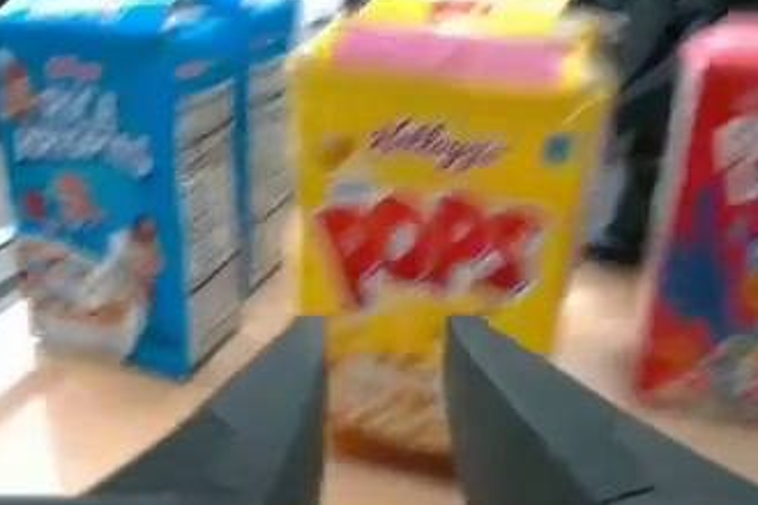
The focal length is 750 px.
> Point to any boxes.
450,192
